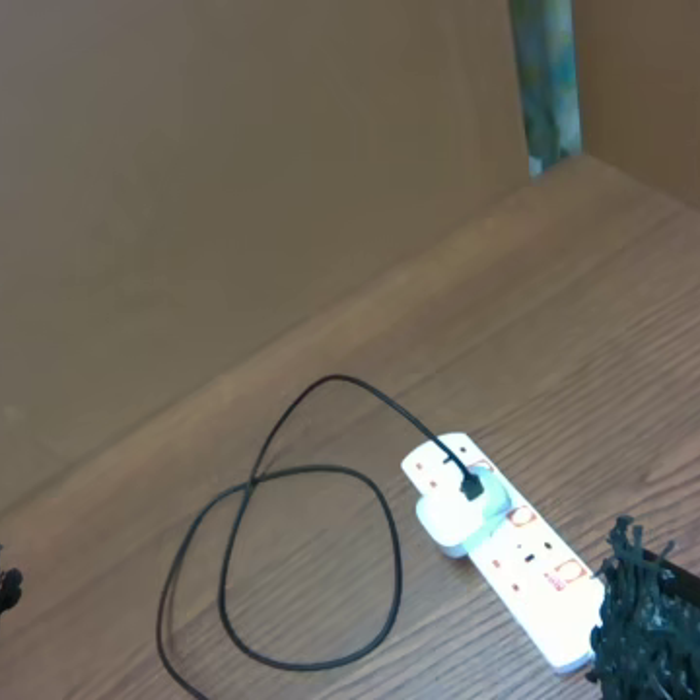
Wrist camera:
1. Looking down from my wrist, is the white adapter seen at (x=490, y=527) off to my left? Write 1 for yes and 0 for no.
0
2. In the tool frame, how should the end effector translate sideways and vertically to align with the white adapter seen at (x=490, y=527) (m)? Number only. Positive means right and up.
0.143, -0.260
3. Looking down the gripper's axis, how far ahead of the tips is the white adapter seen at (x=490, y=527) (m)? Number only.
0.317
